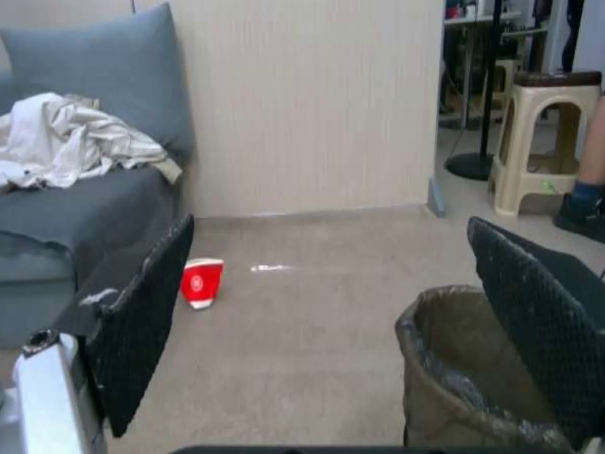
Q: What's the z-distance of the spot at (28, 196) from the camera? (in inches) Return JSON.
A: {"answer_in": 36.8}
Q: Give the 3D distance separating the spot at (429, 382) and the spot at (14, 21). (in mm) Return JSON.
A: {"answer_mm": 1801}
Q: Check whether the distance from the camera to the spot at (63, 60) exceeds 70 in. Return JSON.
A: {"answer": false}
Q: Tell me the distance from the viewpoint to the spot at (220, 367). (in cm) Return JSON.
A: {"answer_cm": 81.9}
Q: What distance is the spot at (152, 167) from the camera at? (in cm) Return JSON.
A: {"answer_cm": 120.6}
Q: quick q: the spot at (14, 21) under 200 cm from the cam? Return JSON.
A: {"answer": true}
